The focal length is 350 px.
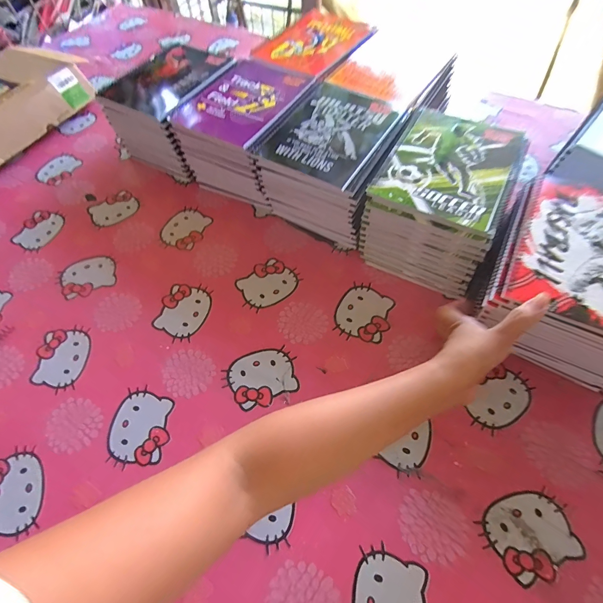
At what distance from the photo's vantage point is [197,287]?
0.52 meters

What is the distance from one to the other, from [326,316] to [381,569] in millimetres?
281

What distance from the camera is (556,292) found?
1.165ft

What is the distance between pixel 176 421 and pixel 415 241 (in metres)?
0.37

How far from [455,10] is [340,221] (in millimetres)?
1538

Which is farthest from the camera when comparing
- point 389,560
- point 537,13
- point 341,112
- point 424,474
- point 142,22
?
point 537,13

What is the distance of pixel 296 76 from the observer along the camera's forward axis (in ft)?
1.90

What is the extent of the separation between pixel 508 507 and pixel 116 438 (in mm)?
437

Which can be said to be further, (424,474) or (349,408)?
(424,474)

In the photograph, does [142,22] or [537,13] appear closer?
[142,22]

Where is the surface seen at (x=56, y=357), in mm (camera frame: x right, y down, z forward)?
(-329, 75, 471)

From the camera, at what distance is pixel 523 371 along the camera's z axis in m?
0.43

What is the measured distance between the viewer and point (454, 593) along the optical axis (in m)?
0.33

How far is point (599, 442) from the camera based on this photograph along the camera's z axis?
0.39 m

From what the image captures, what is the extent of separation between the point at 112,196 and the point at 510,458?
71.6cm

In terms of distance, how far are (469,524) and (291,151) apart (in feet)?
1.61

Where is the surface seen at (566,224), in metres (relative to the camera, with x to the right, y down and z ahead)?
(0.298, -0.086, 0.395)

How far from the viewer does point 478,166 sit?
454 millimetres

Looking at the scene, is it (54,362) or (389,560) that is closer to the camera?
(389,560)

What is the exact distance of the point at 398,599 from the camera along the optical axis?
1.074 feet

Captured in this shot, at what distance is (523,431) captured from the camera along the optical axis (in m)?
0.40

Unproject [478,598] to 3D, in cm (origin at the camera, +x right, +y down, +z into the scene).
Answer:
(16.4, 27.4, 32.4)

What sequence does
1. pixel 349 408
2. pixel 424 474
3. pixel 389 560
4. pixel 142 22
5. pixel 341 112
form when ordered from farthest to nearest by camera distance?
pixel 142 22 → pixel 341 112 → pixel 424 474 → pixel 389 560 → pixel 349 408
